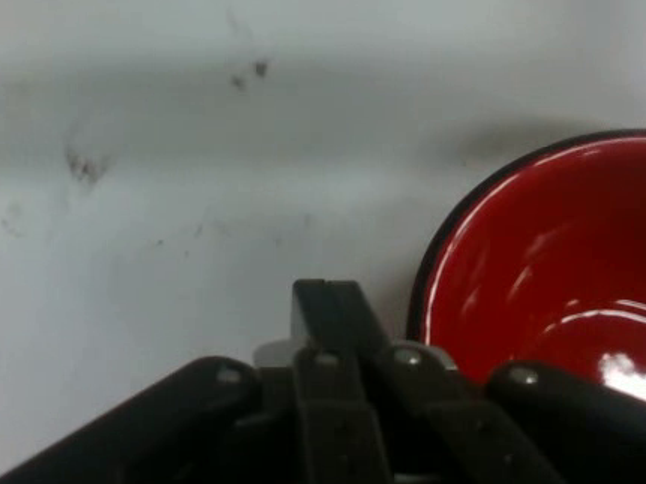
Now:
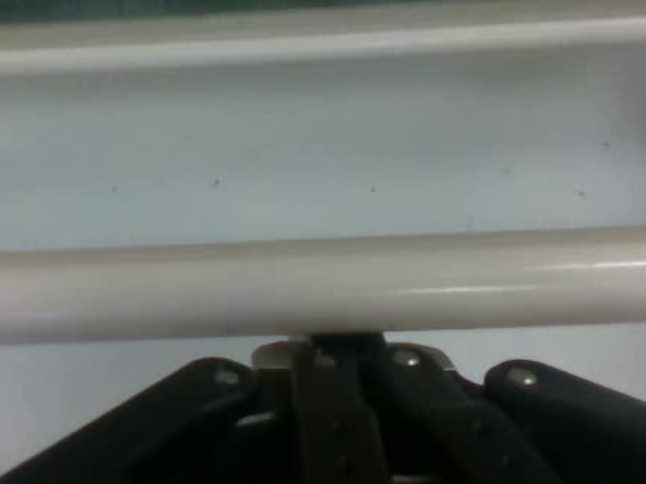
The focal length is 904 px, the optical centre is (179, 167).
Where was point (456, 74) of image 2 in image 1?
out of view
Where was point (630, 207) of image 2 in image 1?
out of view
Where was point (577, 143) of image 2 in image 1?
out of view
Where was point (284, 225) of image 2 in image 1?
out of view
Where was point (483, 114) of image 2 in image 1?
out of view
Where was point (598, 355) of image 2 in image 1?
out of view
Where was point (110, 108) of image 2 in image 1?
out of view
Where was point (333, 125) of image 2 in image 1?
out of view
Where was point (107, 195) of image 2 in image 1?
out of view
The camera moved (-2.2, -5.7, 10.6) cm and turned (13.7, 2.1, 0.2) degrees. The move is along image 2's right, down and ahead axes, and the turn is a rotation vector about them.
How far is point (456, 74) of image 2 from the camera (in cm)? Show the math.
In image 1: out of view, so can't triangulate
Estimated depth ≈ 39.9 cm
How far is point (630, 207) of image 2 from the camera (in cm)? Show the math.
In image 1: out of view, so can't triangulate
Estimated depth ≈ 34.7 cm
